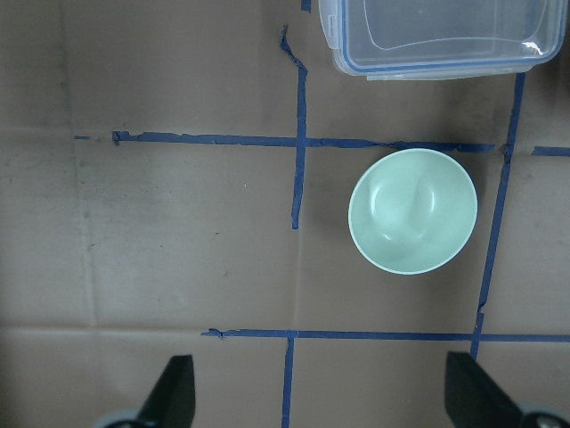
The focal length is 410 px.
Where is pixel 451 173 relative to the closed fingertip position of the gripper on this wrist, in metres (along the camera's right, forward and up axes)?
(0.159, 0.275, 0.100)

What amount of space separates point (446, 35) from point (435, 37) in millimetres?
11

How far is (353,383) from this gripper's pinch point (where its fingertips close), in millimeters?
419

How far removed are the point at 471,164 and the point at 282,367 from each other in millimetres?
340

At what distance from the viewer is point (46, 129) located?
447mm

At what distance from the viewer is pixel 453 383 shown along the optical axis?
138mm

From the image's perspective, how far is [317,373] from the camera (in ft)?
1.747

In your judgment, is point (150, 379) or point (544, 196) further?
point (150, 379)

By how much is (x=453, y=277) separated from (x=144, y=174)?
38.7 centimetres

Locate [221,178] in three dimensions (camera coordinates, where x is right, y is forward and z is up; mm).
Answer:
(-78, 467, 37)

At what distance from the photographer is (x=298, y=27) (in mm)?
431

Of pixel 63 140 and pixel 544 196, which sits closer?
pixel 63 140

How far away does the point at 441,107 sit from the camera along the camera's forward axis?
45.6cm

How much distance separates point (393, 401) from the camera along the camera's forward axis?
0.546m

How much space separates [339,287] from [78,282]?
0.315 m

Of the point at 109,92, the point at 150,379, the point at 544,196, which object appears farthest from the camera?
the point at 150,379

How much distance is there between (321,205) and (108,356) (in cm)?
32.9

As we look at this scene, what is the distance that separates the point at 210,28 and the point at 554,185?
1.402 feet

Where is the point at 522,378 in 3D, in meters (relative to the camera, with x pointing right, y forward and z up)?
(0.308, 0.544, -0.222)

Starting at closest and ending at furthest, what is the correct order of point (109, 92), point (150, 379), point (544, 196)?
point (109, 92) → point (544, 196) → point (150, 379)

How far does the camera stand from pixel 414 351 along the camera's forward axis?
52.9 cm

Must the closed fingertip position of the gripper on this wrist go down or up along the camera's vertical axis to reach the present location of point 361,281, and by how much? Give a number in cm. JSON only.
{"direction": "down", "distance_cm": 2.6}

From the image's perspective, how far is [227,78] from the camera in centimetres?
44.1

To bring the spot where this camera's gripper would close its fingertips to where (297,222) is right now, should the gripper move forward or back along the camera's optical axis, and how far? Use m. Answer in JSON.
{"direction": "forward", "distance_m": 0.323}

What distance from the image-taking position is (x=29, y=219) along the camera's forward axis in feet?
1.548

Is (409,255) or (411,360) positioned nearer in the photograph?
(409,255)

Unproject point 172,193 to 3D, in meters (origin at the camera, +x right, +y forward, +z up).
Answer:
(-0.135, 0.469, 0.021)
